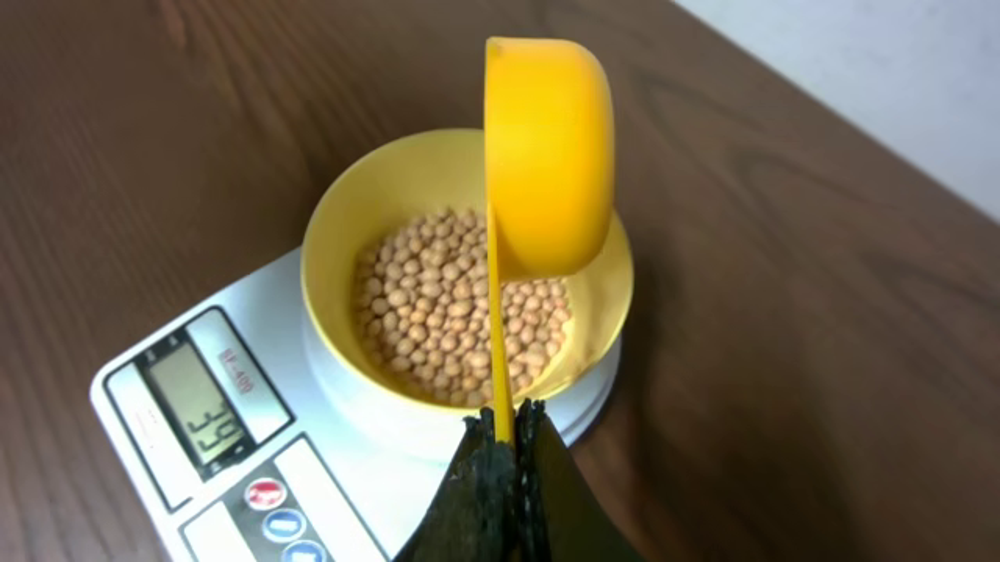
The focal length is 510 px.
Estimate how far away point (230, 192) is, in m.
0.285
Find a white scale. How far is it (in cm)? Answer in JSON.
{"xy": [286, 461], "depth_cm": 20.1}
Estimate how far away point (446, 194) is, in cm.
23.2
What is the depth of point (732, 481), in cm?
23.8
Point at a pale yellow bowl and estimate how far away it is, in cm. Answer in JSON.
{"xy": [414, 178], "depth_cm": 22.0}
